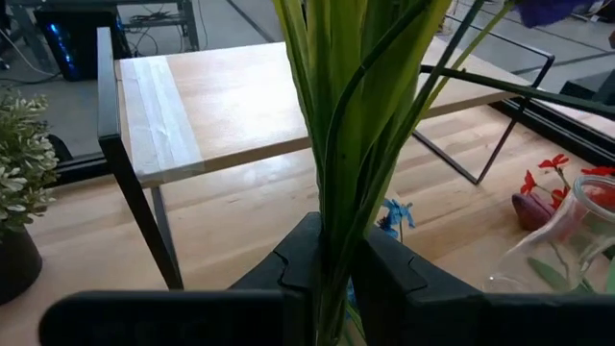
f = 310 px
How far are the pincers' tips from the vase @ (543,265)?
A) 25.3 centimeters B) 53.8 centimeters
A) 25.3 centimeters
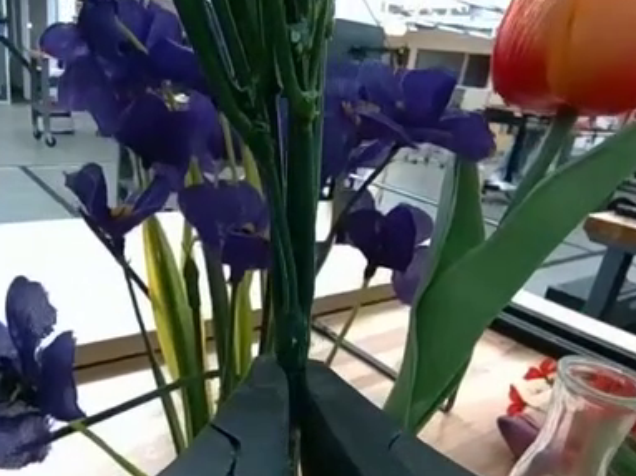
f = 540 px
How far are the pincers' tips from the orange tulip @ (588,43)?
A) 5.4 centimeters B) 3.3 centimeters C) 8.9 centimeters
C) 8.9 centimeters
